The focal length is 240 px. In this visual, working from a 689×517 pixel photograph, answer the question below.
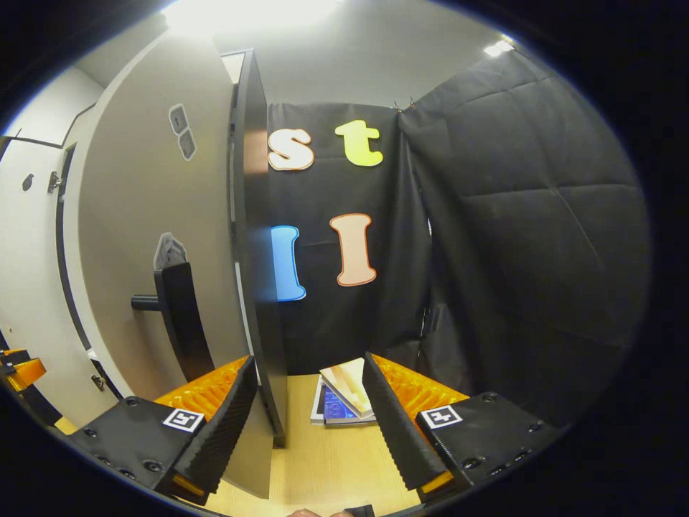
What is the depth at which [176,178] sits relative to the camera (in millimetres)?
147

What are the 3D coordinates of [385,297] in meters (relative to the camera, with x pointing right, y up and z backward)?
(0.172, -0.179, -0.911)

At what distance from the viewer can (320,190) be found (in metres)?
0.815

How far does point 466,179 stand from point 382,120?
568 millimetres

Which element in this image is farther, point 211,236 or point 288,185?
point 288,185

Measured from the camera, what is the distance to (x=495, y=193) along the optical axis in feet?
1.747

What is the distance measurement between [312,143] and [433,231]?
24.38 inches

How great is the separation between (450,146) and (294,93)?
0.797 meters

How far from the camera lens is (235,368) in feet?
0.367

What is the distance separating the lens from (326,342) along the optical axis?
822 millimetres

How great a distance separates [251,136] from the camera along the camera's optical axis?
1.025 ft

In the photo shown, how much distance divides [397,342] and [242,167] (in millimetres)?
923

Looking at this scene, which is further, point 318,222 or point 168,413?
point 318,222

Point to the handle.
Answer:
(181, 316)

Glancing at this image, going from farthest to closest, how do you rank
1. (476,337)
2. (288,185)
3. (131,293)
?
(288,185), (476,337), (131,293)

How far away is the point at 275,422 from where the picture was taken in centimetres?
32.7

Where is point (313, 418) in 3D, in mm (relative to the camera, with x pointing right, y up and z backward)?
(-64, -516, -499)

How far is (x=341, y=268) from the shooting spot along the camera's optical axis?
83.4 centimetres
